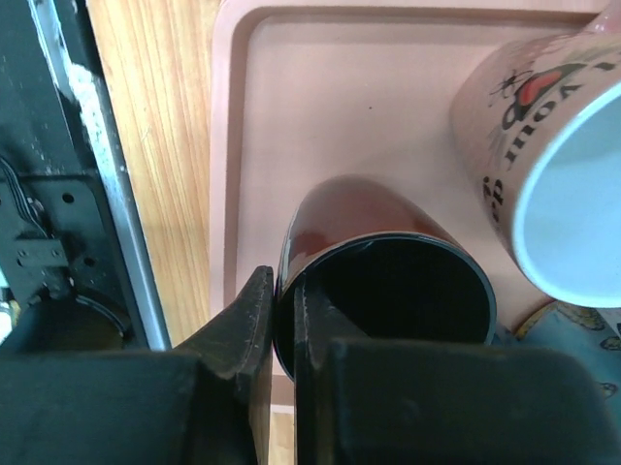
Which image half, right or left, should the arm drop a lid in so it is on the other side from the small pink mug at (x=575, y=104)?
Left.
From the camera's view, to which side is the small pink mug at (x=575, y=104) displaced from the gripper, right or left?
Right.
